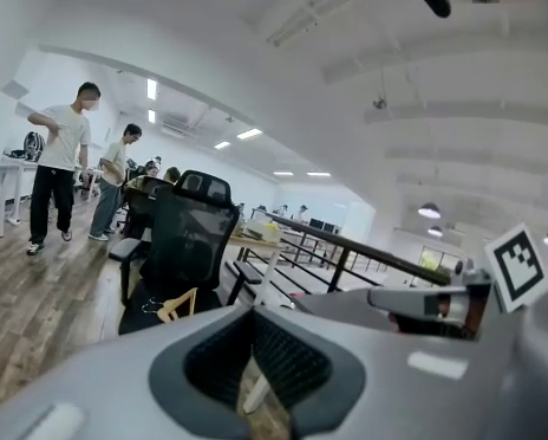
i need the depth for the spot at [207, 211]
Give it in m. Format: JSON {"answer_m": 1.03}
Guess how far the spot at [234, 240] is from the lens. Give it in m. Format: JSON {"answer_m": 1.40}
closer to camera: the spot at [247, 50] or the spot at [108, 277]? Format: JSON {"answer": "spot at [108, 277]"}
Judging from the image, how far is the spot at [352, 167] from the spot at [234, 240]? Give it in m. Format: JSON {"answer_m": 3.48}
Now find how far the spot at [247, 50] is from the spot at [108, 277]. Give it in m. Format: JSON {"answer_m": 3.20}
